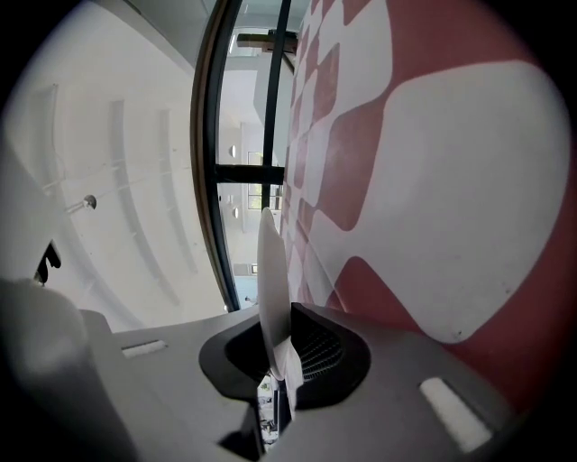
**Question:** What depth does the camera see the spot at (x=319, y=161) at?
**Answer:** 13.4cm

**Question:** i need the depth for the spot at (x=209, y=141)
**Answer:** 32.4cm

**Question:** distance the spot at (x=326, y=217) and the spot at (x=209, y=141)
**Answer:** 42.5cm

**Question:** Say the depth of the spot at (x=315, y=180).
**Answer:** 14.4cm

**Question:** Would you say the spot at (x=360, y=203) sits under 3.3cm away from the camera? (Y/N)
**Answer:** N

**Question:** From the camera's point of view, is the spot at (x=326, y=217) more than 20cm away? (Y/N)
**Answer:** N

